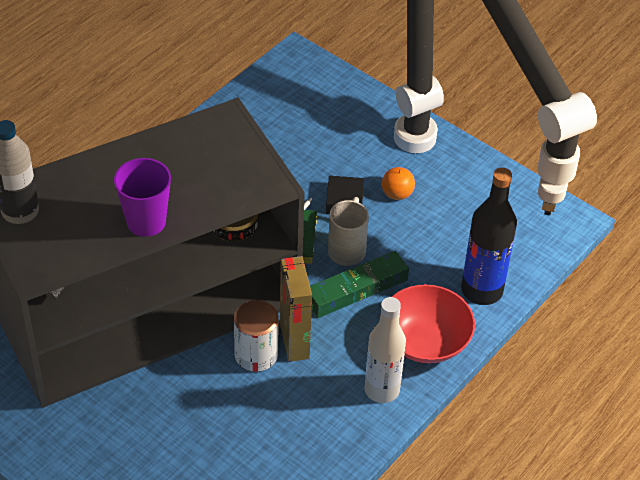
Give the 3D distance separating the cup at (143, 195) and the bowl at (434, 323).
approx. 2ft
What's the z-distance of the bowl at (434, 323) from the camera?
approx. 9ft
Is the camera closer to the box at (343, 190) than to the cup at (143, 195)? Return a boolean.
false
